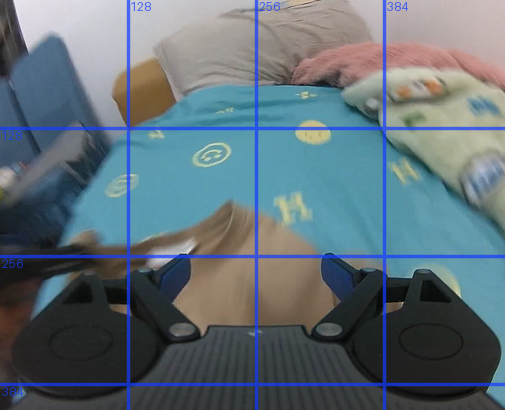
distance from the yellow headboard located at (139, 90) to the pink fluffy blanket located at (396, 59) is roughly 29.8 inches
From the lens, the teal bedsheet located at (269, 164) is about 16.1 inches away.
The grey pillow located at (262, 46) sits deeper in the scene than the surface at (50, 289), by 11.5 inches.
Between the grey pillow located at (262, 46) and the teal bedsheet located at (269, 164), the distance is 16.8 inches.
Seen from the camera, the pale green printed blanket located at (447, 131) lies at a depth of 10.7 inches.
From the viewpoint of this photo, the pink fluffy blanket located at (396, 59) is 14.6 inches away.
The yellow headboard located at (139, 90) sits 28.2 inches from the camera.
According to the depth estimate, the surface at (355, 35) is 23.7 inches from the camera.
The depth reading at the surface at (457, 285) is 7.7 inches.
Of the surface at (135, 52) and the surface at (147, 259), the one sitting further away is the surface at (135, 52).
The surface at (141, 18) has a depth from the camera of 25.9 inches.
